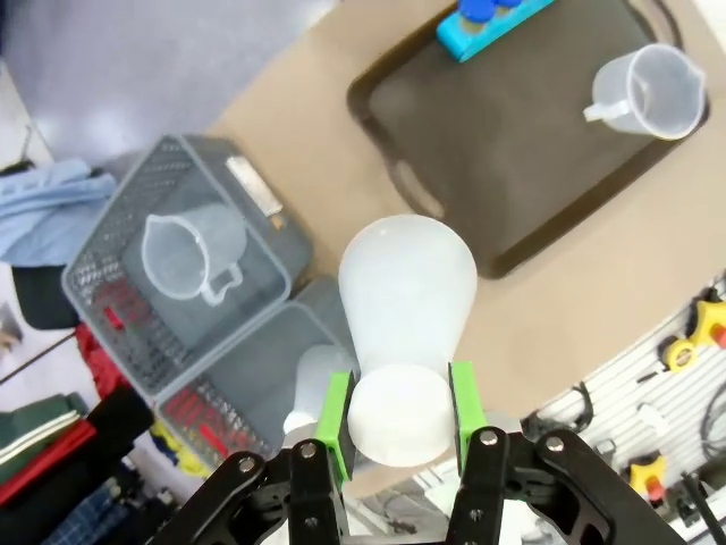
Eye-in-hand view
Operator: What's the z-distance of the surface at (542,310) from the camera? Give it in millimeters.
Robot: 510 millimeters from the camera.
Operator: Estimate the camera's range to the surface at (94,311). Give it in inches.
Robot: Looks like 19.8 inches.
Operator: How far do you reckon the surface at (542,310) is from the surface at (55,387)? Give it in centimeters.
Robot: Close to 270.6 centimeters.
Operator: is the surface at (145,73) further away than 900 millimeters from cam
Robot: Yes.
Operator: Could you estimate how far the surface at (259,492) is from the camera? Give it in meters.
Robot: Its depth is about 0.097 meters.
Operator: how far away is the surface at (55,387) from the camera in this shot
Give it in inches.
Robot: That's 78.1 inches.
